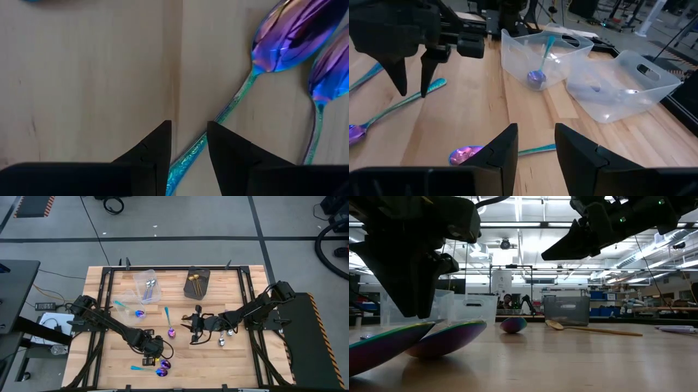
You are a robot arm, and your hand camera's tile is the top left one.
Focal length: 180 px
gripper line-up move for the iridescent spoon located at (292,32)	Right by 6.1 cm; up by 5.7 cm.
forward reach from the jaw tips to the iridescent spoon located at (292,32)	1.8 cm.
